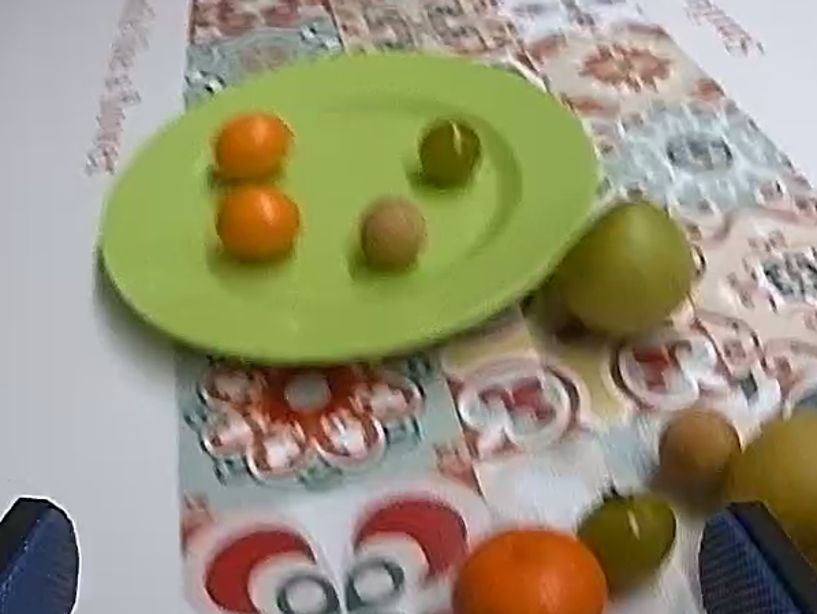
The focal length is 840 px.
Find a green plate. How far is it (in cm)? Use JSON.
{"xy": [355, 111], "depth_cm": 42.8}
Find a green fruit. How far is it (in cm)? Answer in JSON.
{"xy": [810, 469], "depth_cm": 20.1}
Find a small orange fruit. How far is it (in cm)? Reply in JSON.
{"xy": [257, 222], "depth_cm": 33.7}
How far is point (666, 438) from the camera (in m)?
0.247
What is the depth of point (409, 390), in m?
0.298
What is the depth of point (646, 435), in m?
0.270
